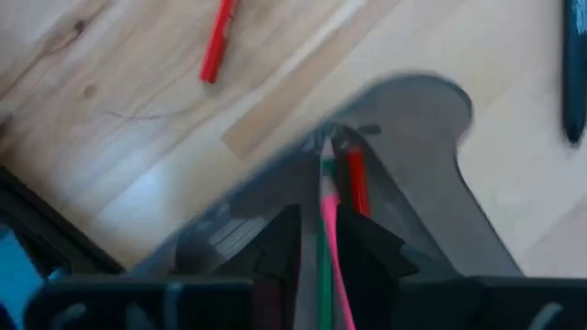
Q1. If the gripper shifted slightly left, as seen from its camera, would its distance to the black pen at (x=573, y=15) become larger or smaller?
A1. larger

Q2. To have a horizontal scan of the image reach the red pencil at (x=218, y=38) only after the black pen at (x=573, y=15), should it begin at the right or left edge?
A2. right

